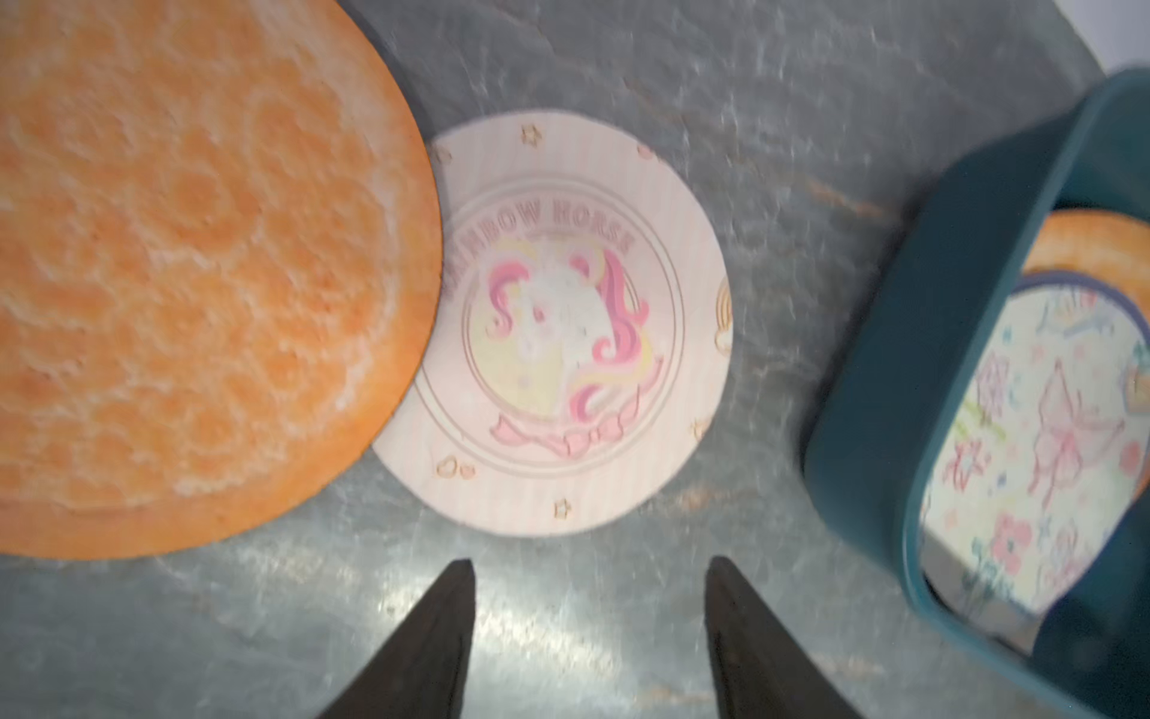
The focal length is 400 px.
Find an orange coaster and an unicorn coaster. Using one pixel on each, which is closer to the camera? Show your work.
Orange coaster: at (186, 281), depth: about 14.7 cm
Unicorn coaster: at (579, 324), depth: about 19.0 cm
Comparison: 14.7 < 19.0
Closer to the camera: orange coaster
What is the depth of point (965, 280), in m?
0.178
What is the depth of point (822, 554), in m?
0.238
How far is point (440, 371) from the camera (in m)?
0.177
